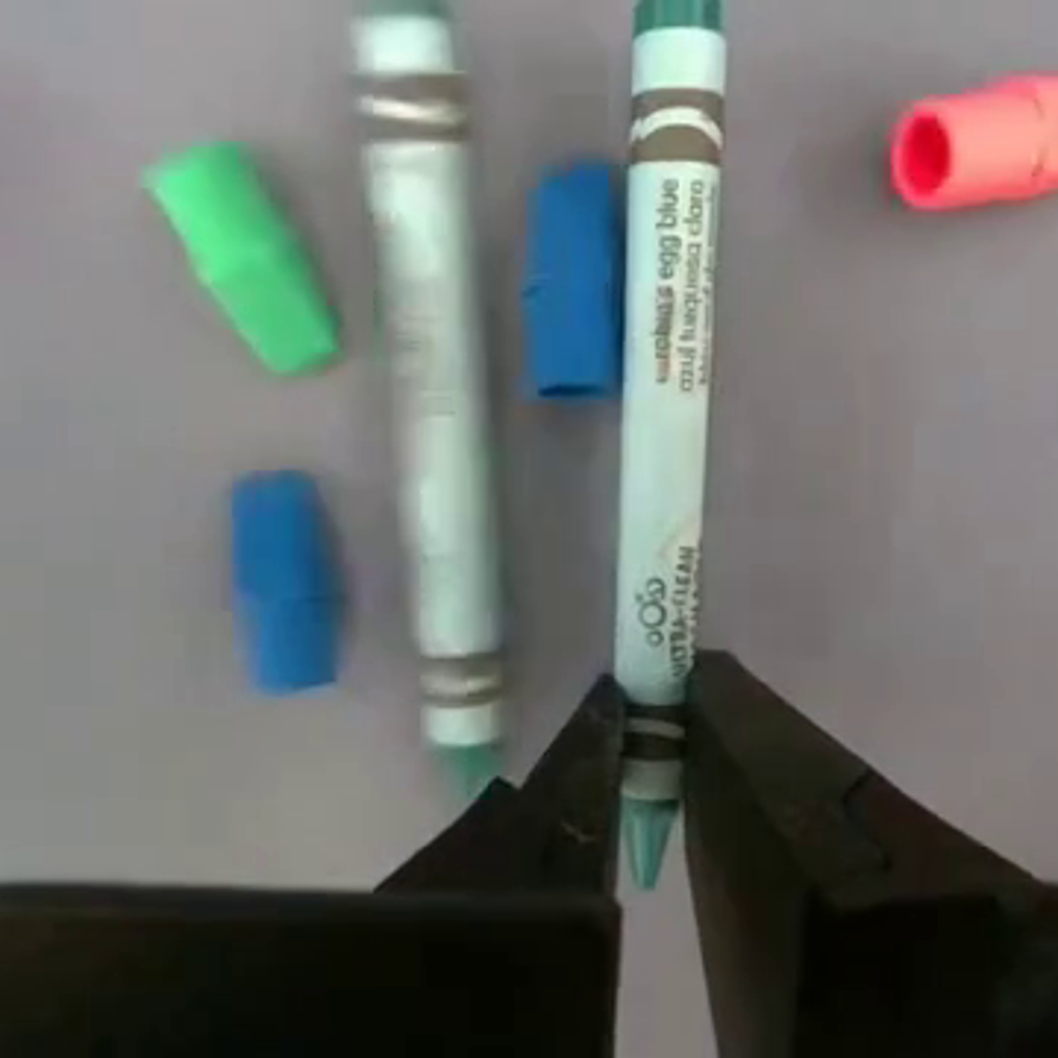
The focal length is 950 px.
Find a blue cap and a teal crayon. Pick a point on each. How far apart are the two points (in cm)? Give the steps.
Blue cap: pixel (577, 230), depth ~ 9.5 cm
Teal crayon: pixel (674, 166), depth ~ 8.5 cm
Offset across the image ~ 0.9 cm
Depth offset = 9.5 - 8.5 = 1.0 cm
Total distance = sqrt(offset across the image**2 + depth offset**2) = sqrt(0.9**2 + 1.0**2) = 1.3 cm
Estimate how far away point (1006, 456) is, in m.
0.11
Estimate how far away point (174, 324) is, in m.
0.10
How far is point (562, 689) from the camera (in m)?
0.12
